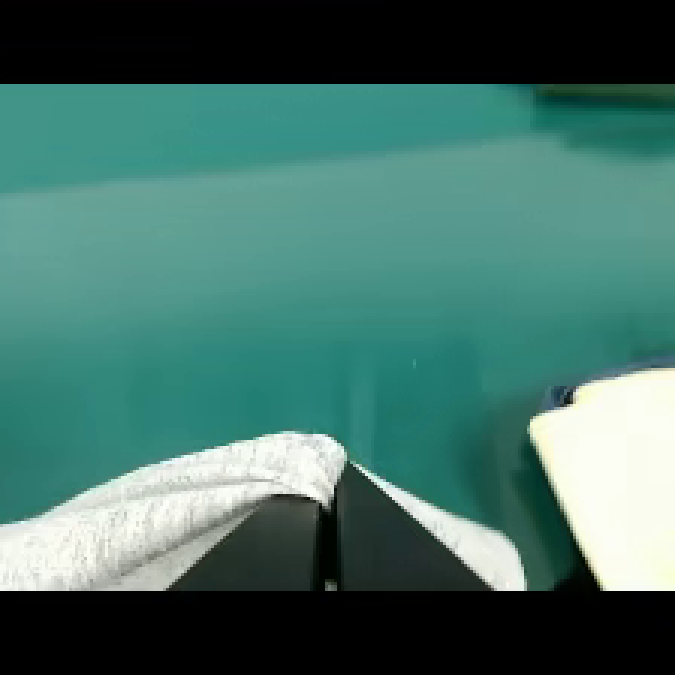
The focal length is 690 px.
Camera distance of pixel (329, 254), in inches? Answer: 25.2 inches
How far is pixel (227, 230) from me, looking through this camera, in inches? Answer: 26.0 inches
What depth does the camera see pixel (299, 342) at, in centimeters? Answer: 61.8 centimeters
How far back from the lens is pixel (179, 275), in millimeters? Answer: 649 millimeters
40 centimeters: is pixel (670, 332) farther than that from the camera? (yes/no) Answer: Yes
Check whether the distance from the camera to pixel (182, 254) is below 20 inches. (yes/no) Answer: No
